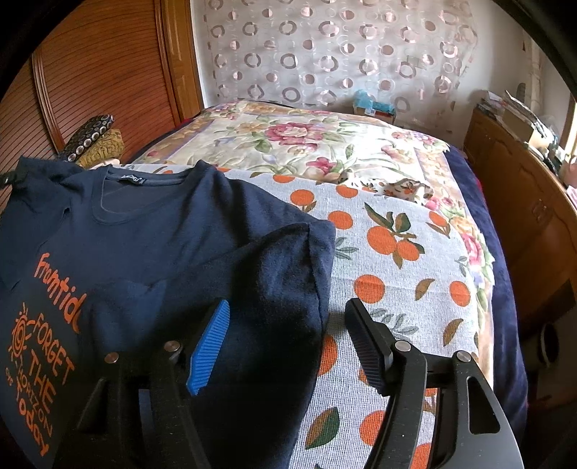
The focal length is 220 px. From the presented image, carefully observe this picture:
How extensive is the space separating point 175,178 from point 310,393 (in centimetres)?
22.9

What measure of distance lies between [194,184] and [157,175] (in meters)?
0.068

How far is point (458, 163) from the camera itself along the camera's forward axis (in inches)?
29.89

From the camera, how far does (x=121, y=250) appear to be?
15.4 cm

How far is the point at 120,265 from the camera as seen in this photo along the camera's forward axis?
0.475 ft

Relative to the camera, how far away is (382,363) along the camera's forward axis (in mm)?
67

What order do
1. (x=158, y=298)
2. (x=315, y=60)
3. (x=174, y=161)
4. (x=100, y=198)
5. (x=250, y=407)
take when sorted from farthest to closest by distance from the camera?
(x=315, y=60) > (x=174, y=161) > (x=100, y=198) > (x=158, y=298) > (x=250, y=407)

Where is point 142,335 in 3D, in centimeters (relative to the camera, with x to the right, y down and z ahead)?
(-8.7, 5.2, 11.0)

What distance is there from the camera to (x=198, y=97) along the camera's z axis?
1611 millimetres

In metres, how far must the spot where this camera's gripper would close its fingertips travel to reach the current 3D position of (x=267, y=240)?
0.047

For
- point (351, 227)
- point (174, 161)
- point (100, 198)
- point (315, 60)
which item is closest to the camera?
point (351, 227)

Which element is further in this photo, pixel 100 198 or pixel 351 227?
pixel 100 198

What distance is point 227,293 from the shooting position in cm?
12.9

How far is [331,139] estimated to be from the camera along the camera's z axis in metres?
0.798

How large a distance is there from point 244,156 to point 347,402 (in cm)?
74.1

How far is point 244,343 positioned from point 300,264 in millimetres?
56

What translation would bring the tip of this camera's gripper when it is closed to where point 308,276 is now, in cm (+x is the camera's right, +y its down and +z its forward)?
(1.1, -2.1, 0.0)

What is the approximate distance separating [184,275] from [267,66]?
194.4 centimetres

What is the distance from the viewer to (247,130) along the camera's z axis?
845 millimetres

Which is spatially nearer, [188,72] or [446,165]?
[446,165]

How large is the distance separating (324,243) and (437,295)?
0.084 meters

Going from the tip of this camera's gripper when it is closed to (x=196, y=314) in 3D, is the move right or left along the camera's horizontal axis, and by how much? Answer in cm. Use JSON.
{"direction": "left", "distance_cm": 5.3}

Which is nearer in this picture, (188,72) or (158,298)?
(158,298)

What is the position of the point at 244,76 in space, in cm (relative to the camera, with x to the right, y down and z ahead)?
(-36.0, -144.8, 149.7)

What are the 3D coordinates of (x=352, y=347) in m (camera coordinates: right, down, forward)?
(0.034, 0.051, 0.108)

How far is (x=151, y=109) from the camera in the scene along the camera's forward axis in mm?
803

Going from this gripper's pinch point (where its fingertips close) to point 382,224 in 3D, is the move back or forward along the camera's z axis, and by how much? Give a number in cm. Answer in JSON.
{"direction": "forward", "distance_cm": 3.4}
